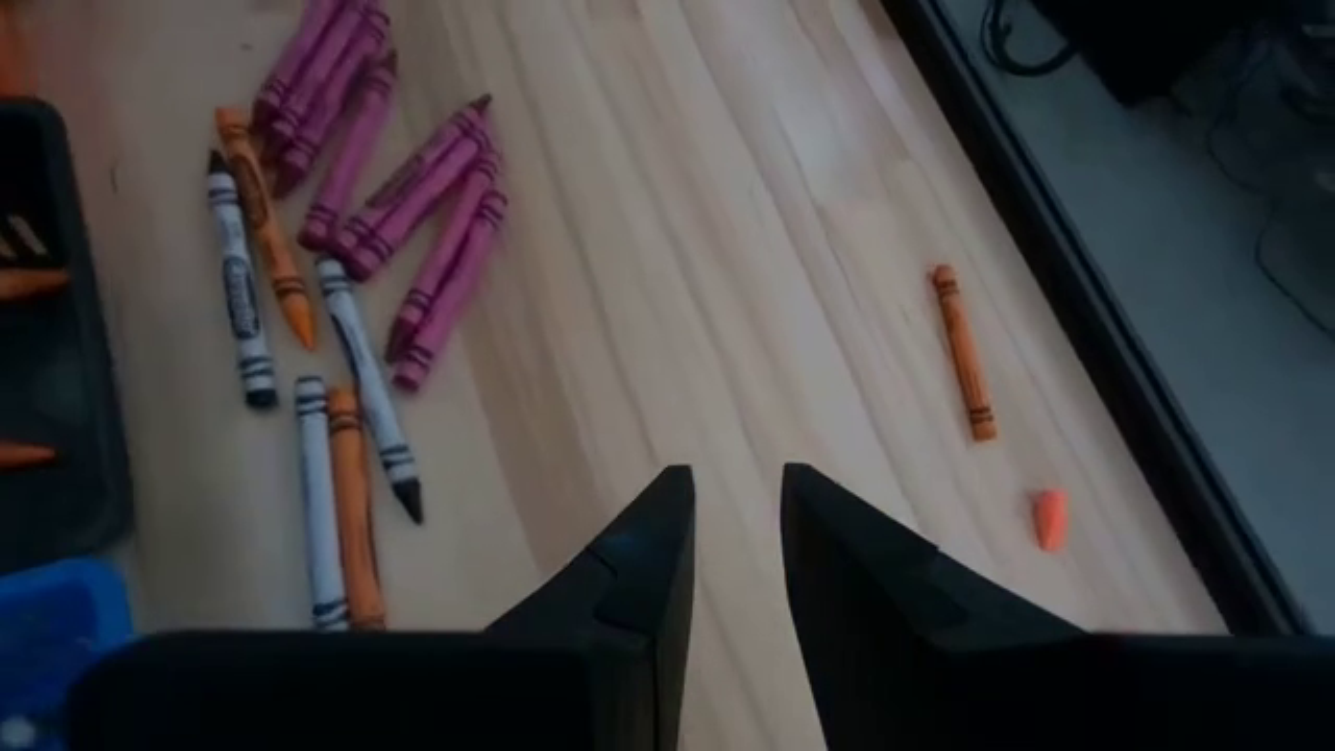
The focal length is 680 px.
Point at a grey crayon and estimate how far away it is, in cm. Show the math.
Location: (378, 407)
Opposite edges: (322, 255), (419, 521)
Span in pixels = √((419 − 322)² + (521 − 255)²) = 283 px
Real span ≈ 9.1 cm
Distance from the camera = focal length × real span / span in pixels = 680 × 9.1 / 283 = 21.9 cm
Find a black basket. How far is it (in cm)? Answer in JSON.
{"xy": [63, 497], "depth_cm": 17.4}
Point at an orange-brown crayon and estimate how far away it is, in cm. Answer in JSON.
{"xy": [230, 117], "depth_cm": 22.3}
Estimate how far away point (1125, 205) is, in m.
1.818
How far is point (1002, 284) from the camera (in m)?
0.328
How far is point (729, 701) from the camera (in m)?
0.211
